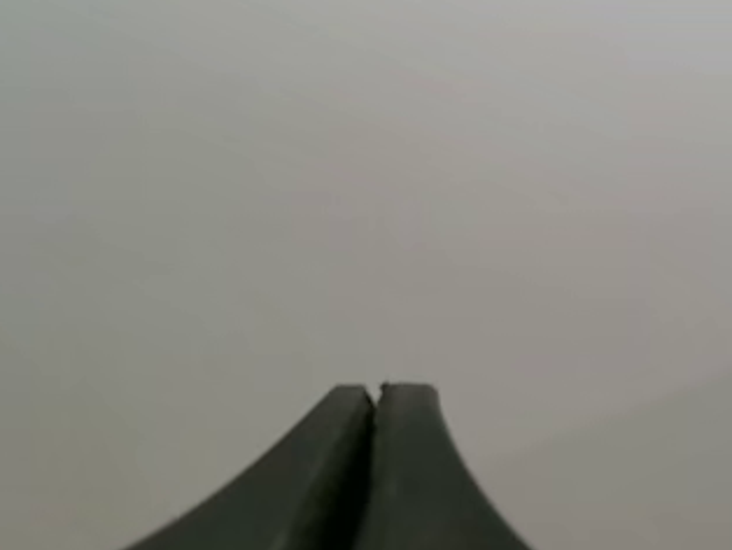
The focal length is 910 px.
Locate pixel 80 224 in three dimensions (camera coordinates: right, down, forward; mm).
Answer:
(-144, -27, 483)

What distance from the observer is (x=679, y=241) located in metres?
0.43

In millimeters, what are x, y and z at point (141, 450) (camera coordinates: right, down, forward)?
(-122, 95, 531)

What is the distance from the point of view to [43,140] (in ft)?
1.54

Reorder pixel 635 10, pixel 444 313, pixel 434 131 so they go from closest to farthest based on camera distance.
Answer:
pixel 635 10 < pixel 434 131 < pixel 444 313

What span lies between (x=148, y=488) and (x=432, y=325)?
193 millimetres

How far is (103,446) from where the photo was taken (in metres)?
0.53

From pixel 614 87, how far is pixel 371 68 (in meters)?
0.12

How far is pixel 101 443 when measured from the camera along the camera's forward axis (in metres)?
0.53

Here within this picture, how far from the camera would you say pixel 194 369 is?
1.658ft

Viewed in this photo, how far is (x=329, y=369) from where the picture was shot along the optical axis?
492 millimetres

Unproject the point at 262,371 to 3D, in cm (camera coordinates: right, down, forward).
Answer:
(-5.3, 5.0, 50.0)

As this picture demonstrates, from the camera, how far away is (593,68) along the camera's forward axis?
40.9 cm

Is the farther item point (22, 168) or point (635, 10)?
point (22, 168)

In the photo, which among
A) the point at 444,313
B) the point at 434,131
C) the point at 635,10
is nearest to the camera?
the point at 635,10

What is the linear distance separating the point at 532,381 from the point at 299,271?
0.13 m

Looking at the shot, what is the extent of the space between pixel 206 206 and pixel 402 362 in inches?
5.07

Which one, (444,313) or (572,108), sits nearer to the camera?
(572,108)

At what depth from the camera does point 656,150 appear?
16.51 inches

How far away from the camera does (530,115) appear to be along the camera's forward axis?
0.42 metres

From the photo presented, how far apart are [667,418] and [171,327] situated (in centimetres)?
26.7

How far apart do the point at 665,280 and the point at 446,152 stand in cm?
12.8

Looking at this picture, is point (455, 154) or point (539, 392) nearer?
point (455, 154)
